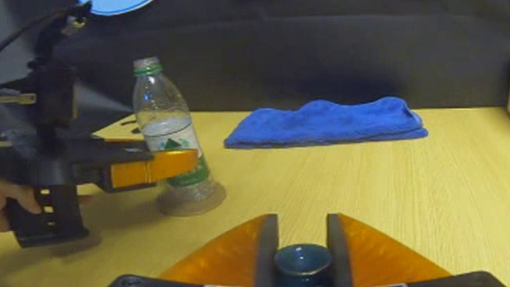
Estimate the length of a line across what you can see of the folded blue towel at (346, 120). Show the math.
Actual size ≈ 34.7 cm
Opposite edges: (234, 129), (419, 115)
Apparent size = √((419 − 234)² + (129 − 115)²) = 186 px
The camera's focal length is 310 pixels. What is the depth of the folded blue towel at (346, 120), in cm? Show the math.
Depth = focal length × actual size ÷ apparent size = 310 × 34.7 ÷ 186 = 57.8 cm
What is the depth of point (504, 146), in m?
0.429
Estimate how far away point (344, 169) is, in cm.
44.2
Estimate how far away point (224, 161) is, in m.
0.493
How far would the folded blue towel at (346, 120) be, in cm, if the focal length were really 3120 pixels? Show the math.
Depth = focal length × actual size ÷ apparent size = 3120 × 34.7 ÷ 186 = 582.1 cm
